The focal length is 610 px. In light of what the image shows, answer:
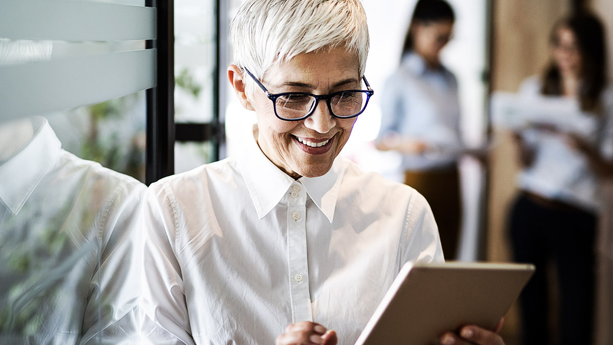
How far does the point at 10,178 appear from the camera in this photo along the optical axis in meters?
0.76

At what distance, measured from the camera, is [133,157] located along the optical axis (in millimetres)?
1230

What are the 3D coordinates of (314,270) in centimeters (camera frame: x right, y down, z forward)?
(2, 19, 115)

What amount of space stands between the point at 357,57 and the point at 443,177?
230 centimetres

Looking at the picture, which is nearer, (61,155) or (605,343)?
(61,155)

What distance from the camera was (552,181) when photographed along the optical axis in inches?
114

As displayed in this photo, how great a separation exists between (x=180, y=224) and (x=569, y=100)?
2.48 meters

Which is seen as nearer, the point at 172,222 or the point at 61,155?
the point at 61,155

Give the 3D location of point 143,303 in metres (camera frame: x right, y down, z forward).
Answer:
(-0.29, 0.24, 1.11)

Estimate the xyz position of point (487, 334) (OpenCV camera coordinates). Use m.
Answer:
(0.27, 0.24, 0.91)

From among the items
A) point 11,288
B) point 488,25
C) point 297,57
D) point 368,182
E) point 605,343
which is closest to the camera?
point 11,288

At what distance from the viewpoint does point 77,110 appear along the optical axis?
92 centimetres

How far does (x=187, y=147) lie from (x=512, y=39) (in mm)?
2619

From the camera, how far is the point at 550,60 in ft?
11.4

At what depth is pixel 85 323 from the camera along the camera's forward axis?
3.22ft

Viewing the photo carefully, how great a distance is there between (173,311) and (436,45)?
2370 millimetres

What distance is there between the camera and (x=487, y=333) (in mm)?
907

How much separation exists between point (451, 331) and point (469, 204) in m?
3.05

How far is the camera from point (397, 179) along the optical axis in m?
3.41

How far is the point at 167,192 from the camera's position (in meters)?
1.12

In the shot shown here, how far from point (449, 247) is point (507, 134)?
808mm

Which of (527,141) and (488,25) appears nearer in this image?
(527,141)

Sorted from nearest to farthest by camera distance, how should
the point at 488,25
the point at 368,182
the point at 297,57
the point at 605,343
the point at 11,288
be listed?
the point at 11,288 → the point at 297,57 → the point at 368,182 → the point at 605,343 → the point at 488,25
